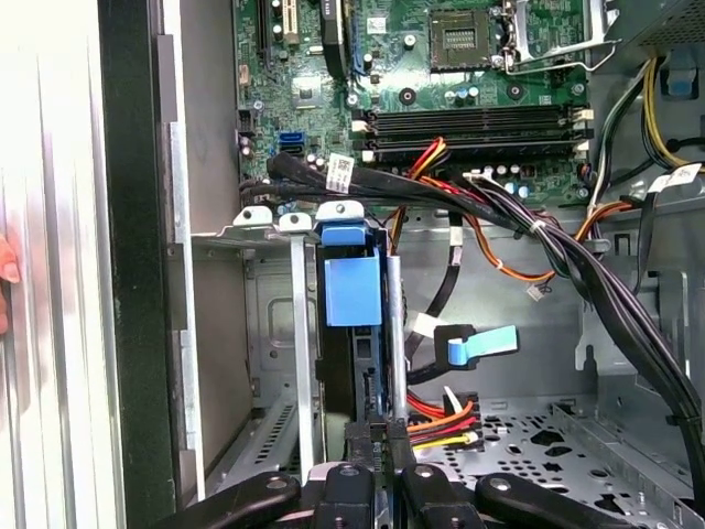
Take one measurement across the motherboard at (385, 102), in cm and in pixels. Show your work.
Physical span ≈ 24.3 cm
Endpoints: (237, 102), (587, 102)
Apparent span = 587 - 237 = 350 px
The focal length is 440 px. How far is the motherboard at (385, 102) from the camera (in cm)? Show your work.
Distance from the camera = focal length × physical span / apparent span = 440 × 24.3 / 350 = 30.5 cm
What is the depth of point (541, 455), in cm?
25.2
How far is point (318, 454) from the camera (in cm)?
17.7
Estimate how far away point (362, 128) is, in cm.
28.7
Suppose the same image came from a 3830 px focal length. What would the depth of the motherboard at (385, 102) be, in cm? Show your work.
Distance from the camera = focal length × physical span / apparent span = 3830 × 24.3 / 350 = 265.9 cm
